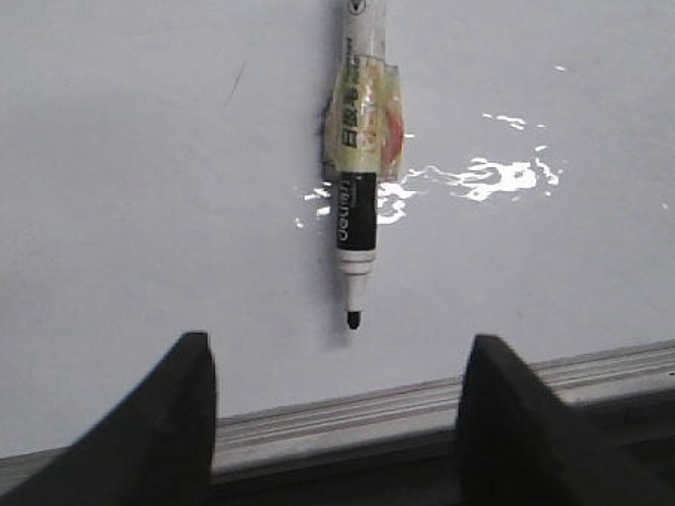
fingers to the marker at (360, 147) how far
~13.3 cm
